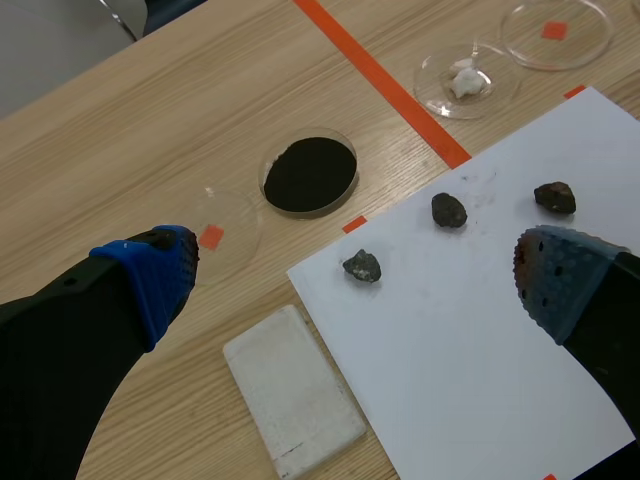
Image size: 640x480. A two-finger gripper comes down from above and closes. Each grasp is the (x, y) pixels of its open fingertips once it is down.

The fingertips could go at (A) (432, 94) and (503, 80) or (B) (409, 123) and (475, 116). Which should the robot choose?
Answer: A

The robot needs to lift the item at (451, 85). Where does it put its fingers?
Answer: [[456, 52], [471, 113]]

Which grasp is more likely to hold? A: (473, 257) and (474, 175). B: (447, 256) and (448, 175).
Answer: B

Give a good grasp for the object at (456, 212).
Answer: [[416, 210], [480, 217]]

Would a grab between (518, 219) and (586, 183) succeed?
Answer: Yes

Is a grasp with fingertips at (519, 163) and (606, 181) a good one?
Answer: No

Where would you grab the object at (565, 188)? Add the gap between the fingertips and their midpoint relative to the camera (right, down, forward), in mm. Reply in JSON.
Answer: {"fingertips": [[526, 212], [580, 194]], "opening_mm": 41, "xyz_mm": [168, -32, 286]}

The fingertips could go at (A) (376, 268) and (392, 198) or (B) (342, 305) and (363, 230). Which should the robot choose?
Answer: B

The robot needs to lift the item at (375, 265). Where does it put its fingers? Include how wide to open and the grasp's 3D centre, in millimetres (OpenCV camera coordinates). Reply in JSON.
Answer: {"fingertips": [[354, 294], [373, 245]], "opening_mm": 42, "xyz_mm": [30, 16, 295]}

